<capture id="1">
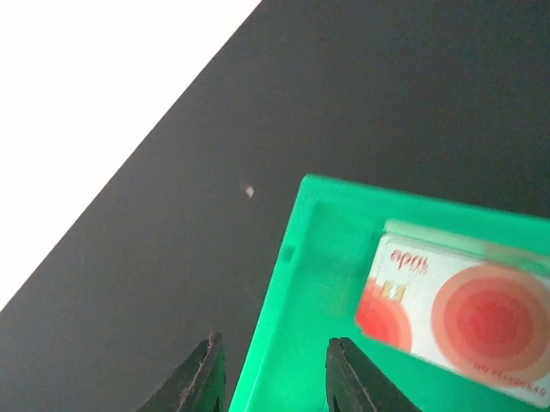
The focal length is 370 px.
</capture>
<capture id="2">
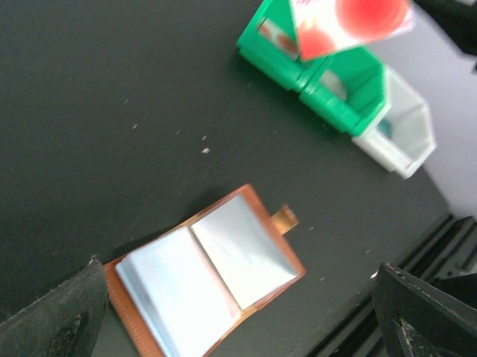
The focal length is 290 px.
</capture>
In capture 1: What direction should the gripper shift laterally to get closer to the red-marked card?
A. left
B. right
B.
